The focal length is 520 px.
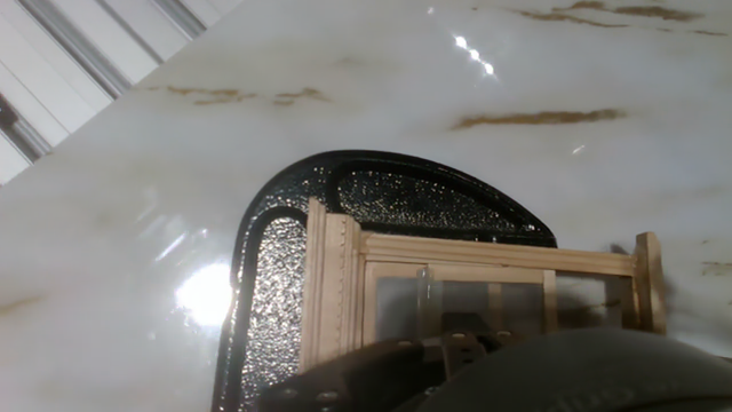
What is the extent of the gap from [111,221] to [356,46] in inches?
5.49

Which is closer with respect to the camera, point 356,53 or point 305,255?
point 305,255

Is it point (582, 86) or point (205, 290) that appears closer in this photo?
point (205, 290)

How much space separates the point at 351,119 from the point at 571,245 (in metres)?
0.122

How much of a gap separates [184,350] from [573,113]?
0.216 meters

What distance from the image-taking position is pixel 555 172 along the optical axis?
0.256 meters

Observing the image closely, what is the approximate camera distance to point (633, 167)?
261 mm

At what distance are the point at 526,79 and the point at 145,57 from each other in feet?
0.610

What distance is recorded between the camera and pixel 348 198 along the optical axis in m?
0.228

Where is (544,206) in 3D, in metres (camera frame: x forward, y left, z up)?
(0.252, -0.084, 0.001)

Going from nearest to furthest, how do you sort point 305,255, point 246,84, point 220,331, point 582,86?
point 305,255
point 220,331
point 246,84
point 582,86

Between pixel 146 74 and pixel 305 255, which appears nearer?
pixel 305 255

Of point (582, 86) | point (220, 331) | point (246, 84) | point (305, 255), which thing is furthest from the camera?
point (582, 86)

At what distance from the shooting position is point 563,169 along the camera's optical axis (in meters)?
0.256

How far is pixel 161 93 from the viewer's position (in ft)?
0.790

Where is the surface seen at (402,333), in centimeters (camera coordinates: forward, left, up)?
(22.0, -1.3, -5.3)

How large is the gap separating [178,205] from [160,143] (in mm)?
30

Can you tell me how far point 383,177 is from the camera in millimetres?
231

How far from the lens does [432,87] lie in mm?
257

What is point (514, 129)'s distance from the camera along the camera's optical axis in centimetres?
25.7

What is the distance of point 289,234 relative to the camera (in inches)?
8.72

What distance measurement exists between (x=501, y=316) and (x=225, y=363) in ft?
0.377

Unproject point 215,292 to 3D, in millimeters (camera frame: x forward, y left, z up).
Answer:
(227, 69, -37)
